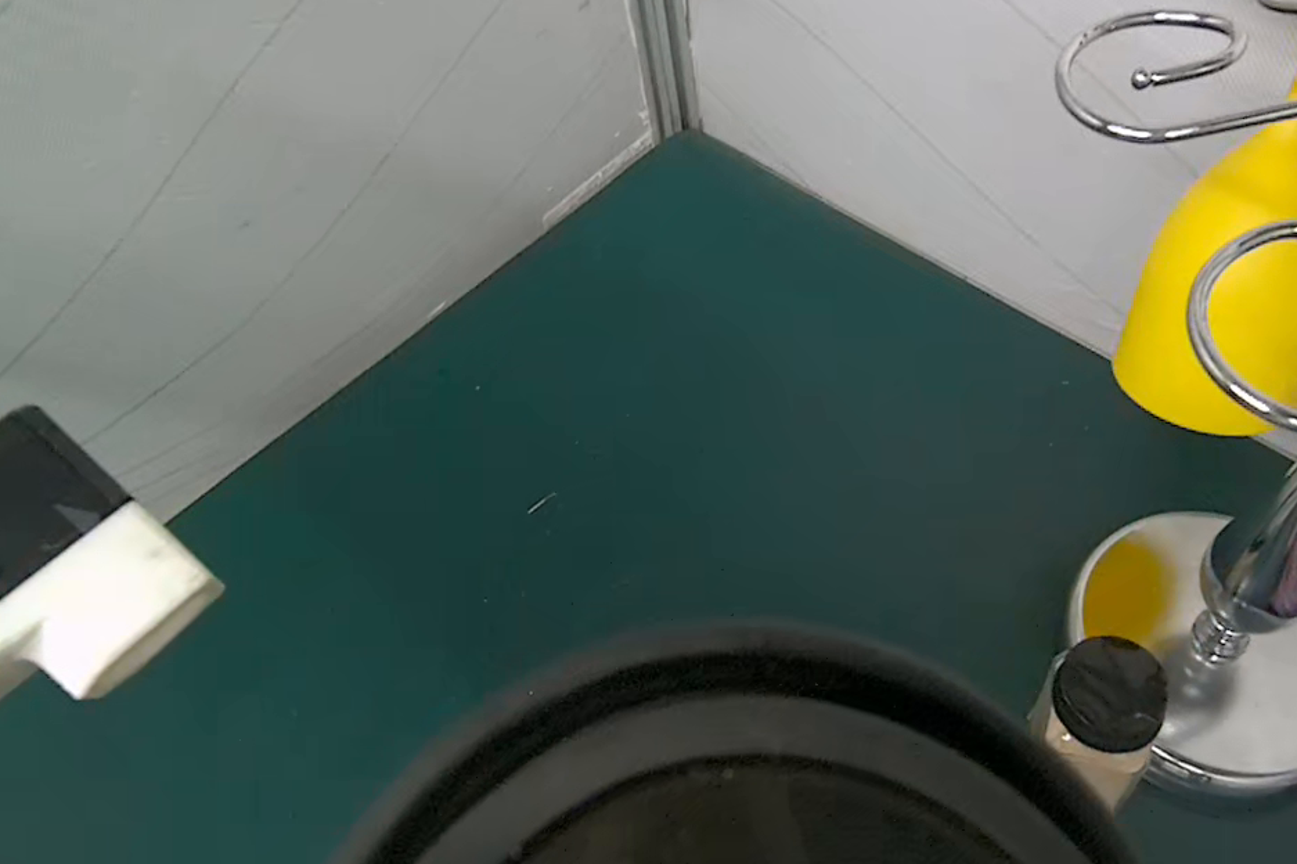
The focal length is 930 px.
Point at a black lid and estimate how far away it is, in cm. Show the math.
Location: (1106, 688)
Opposite edges: (1054, 677), (1164, 709)
Apparent span = sqrt((1164 - 1054)**2 + (709 - 677)**2) = 115 px
True span ~ 4.4 cm
Depth = focal length * true span / apparent span = 930 * 4.4 / 115 = 35.6 cm
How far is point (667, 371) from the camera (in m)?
0.63
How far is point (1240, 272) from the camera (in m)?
0.38
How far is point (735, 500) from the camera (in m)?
0.57
